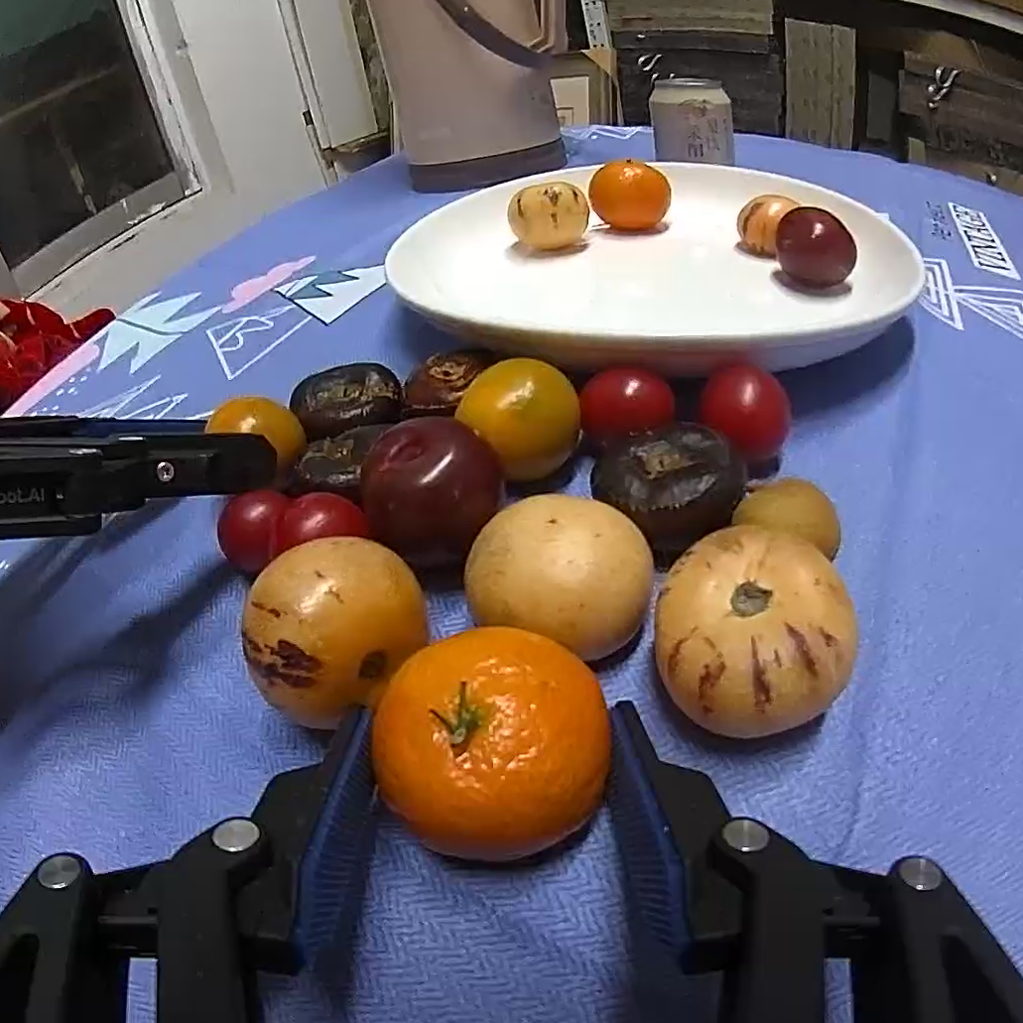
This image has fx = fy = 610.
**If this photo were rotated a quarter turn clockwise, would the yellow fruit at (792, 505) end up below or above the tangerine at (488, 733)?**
below

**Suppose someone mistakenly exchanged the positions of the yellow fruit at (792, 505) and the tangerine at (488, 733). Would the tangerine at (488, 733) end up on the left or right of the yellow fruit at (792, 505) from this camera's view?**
right

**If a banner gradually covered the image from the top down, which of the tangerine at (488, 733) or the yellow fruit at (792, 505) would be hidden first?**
the yellow fruit

